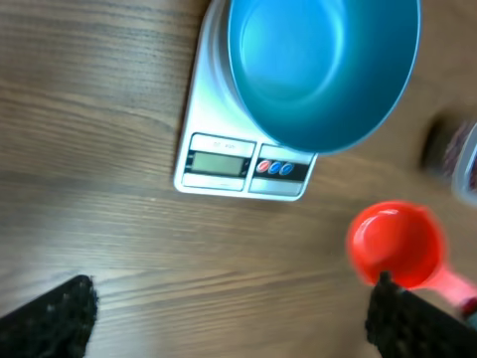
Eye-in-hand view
Moving the red scoop @ <396, 244> over to the blue bowl @ <322, 69> requires a horizontal shift in the frame to the left.
Moving the red scoop @ <396, 244> over to the white scale @ <246, 163> requires a horizontal shift in the frame to the left.
Gripper direction (vertical, image) to get away from the blue bowl @ <322, 69>: down.
The vertical direction in the picture that takes the red scoop @ <396, 244> to the white scale @ <246, 163> is up.
